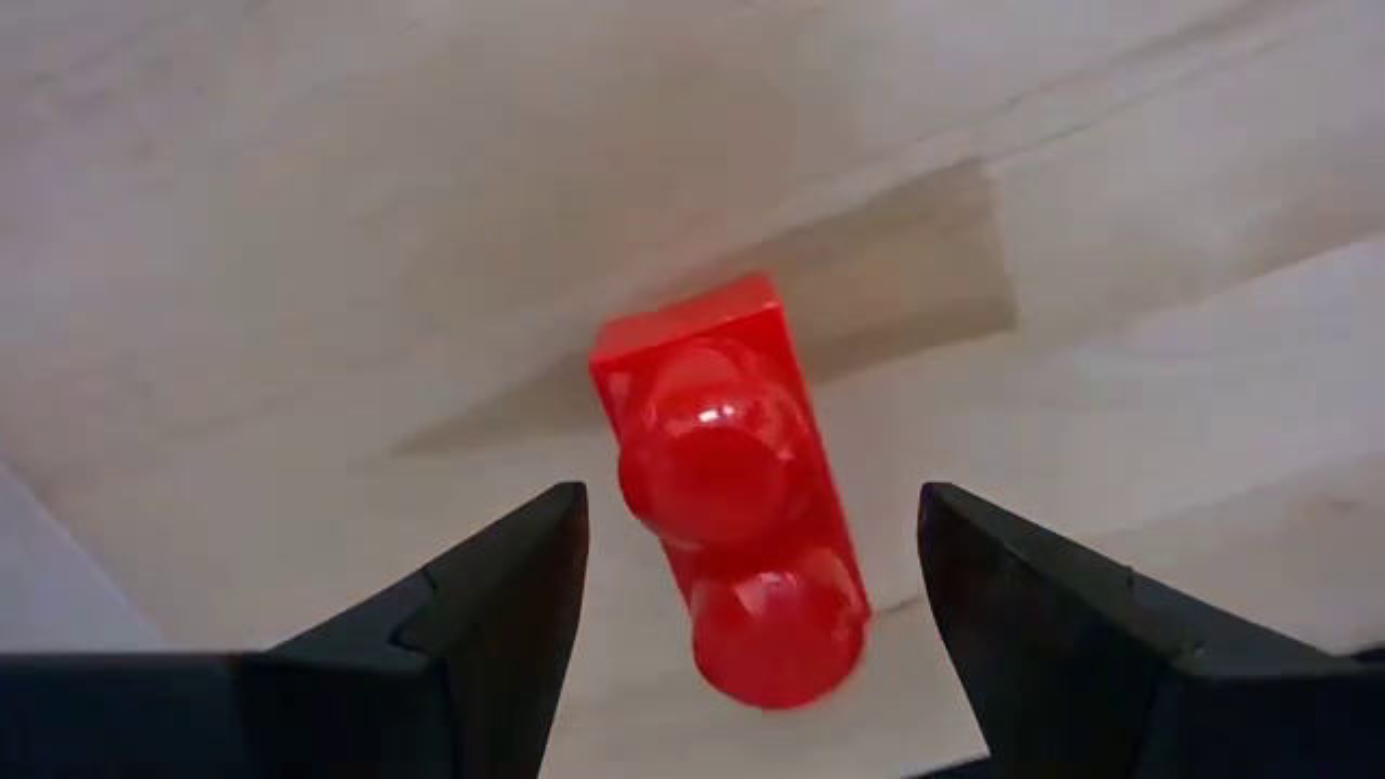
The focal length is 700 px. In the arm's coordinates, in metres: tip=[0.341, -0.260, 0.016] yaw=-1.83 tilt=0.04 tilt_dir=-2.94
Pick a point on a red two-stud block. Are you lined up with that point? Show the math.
Red two-stud block: at (726, 498)
Spot straight below the gripper: (761, 517)
Gap right in the image ≈ -0.006 m
Gap up in the image ≈ 0.013 m
Image right, in the arm's axes = (cos(yaw), sin(yaw)) = (cos(-1.83), sin(-1.83)) = (-0.256, -0.967)
Image up, in the arm's axes = (-sin(yaw), cos(yaw)) = (0.967, -0.256)
Move = gap right × image right + gap up × image up = -0.006 × (-0.256, -0.967) + 0.013 × (0.967, -0.256) = (0.014, 0.002) m
New position = tip + move = (0.341, -0.260) + (0.014, 0.002) = (0.355, -0.258) m
Length of the move = √(0.014² + 0.002²) = 0.014 m
Lined up (within 0.02 m)? 0.014 < 0.02, so yes
